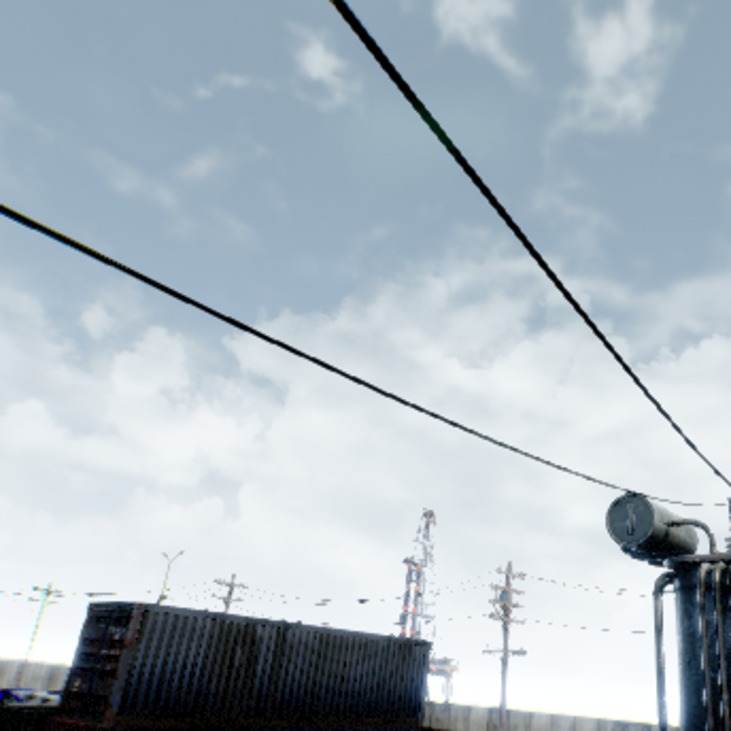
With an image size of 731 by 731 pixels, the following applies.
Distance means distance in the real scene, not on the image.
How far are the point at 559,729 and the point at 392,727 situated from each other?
1047 cm

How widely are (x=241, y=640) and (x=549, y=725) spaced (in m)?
17.5

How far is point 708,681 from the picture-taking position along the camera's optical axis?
790 cm

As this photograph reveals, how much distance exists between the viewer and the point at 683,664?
8.79m

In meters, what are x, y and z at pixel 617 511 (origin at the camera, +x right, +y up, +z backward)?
(3.93, -2.28, -9.93)

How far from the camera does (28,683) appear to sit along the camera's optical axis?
68.5 m

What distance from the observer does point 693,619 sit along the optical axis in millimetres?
8790

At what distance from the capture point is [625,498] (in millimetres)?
9904

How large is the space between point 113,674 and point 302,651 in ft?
19.5

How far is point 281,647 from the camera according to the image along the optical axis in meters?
22.2

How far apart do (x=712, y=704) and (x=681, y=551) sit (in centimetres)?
208

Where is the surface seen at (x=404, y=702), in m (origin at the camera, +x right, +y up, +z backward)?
(1.70, -12.59, -25.25)

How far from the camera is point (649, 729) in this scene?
2716 cm

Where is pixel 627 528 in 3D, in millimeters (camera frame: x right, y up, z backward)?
(4010, -2485, -9695)

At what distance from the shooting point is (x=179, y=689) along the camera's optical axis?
19.8 m

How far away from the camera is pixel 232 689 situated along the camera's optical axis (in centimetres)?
2085
